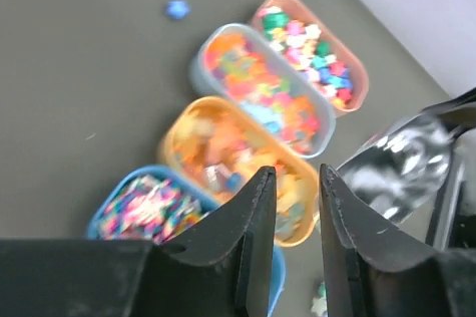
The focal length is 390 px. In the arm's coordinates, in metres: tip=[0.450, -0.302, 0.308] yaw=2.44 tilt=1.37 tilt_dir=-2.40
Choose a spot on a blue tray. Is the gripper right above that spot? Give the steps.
Blue tray: at (158, 171)
Where the gripper would land: (133, 257)
Gap right in the image: about 0.001 m
Gap up in the image: about 0.074 m
Image right, in the arm's axes = (cos(yaw), sin(yaw)) = (cos(2.44), sin(2.44)) = (-0.764, 0.645)
Image up, in the arm's axes = (-sin(yaw), cos(yaw)) = (-0.645, -0.764)
Move = gap right * image right + gap up * image up = 0.001 * (-0.764, 0.645) + 0.074 * (-0.645, -0.764) = (-0.048, -0.056) m
Goal = tip + move = (0.450, -0.302) + (-0.048, -0.056) = (0.402, -0.358) m
Length of the move = sqrt((-0.048)^2 + (-0.056)^2) = 0.074 m
Lined up (within 0.02 m)? 0.074 >= 0.02, so no
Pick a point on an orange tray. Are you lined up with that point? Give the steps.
Orange tray: at (290, 3)
Where the gripper would land: (133, 257)
Gap right in the image: about 0.138 m
Gap up in the image: about 0.347 m
Image right, in the arm's axes = (cos(yaw), sin(yaw)) = (cos(2.44), sin(2.44)) = (-0.764, 0.645)
Image up, in the arm's axes = (-sin(yaw), cos(yaw)) = (-0.645, -0.764)
Move = gap right * image right + gap up * image up = 0.138 * (-0.764, 0.645) + 0.347 * (-0.645, -0.764) = (-0.329, -0.176) m
Goal = tip + move = (0.450, -0.302) + (-0.329, -0.176) = (0.121, -0.478) m
Length of the move = sqrt((-0.329)^2 + (-0.176)^2) = 0.373 m
Lined up (within 0.02 m)? 0.373 >= 0.02, so no
